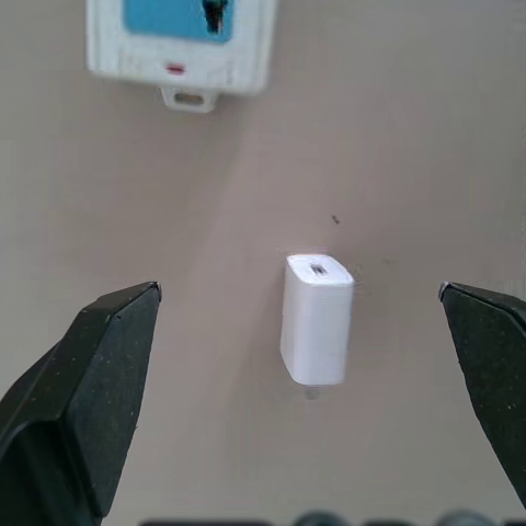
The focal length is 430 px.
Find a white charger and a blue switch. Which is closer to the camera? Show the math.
White charger: at (318, 296), depth ~ 17.6 cm
Blue switch: at (206, 21), depth ~ 13.0 cm
Compare the depths: 13.0 < 17.6
Closer: blue switch
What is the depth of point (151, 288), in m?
0.099
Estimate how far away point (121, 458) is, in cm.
7.7
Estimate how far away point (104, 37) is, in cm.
13.0
